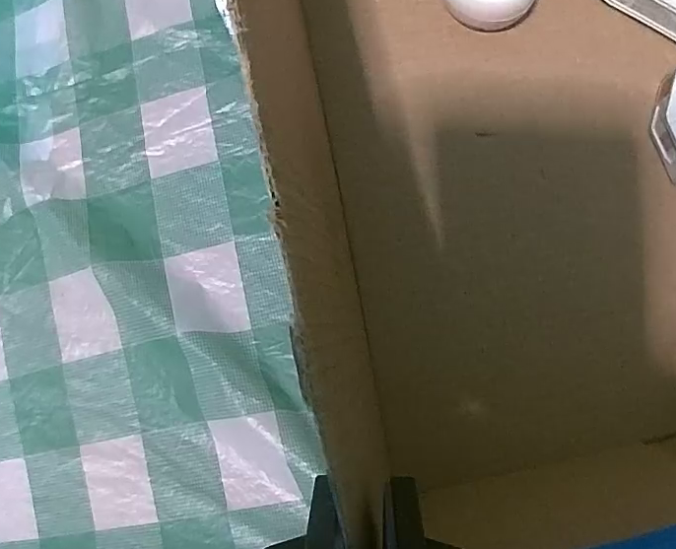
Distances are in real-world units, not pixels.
[request] Distance, pixel (27,506) to pixel (125,375)? A rough figure will do.
[reply] 8 cm
[request] I want the one farther from the camera, pixel (27,506) or pixel (649,528).
[reply] Pixel (27,506)
[request] How far are pixel (80,377) and pixel (670,367) from each other? A rough figure will do.
[reply] 23 cm
[request] Checking: how far is pixel (670,367) from my camera right now? A rough figure will do.
[reply] 20 cm
[request] Depth of pixel (80,377) from the viewer? A rough figure will do.
[reply] 23 cm
[request] How far from the camera would you say pixel (600,50) is? A rough figure will do.
[reply] 21 cm
[request] what depth is pixel (125,375) at
A rough figure will do.
[reply] 22 cm
[request] Pixel (11,444) is how far from the camera? A rough figure will do.
[reply] 23 cm
